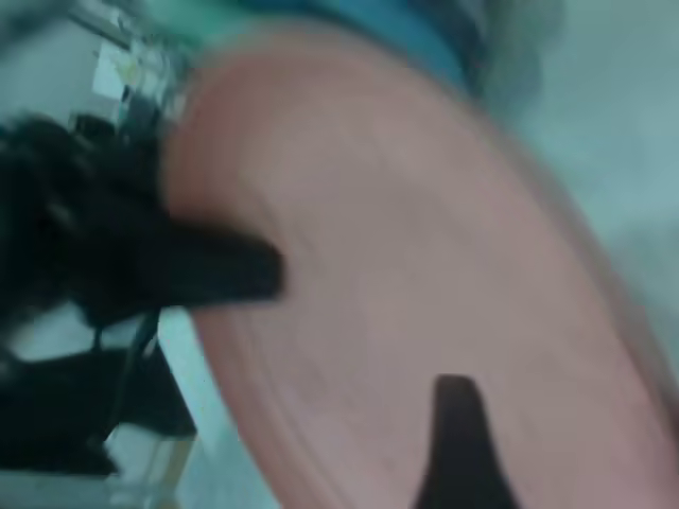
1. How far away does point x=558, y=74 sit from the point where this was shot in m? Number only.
0.349
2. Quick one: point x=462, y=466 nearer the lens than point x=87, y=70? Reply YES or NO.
YES
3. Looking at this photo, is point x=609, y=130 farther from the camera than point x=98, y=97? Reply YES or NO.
NO
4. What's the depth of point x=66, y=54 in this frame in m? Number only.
2.312
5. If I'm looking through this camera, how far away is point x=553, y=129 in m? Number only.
0.345
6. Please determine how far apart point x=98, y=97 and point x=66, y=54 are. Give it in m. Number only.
0.174
